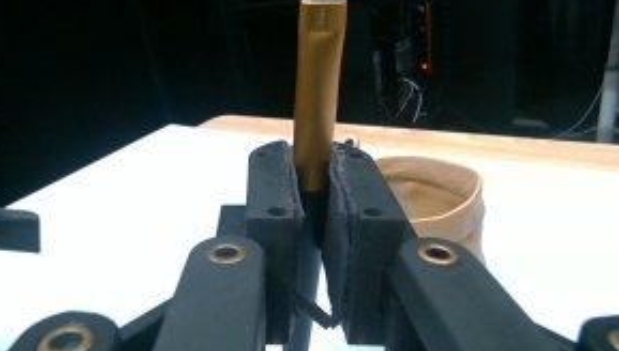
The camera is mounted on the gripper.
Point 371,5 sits 119.4 cm from the camera.
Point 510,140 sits 49.5 cm from the camera.
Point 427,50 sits 198.4 cm from the camera.
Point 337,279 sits 9.0 cm from the camera.
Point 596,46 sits 156.1 cm from the camera.
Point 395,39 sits 191.4 cm from the camera.
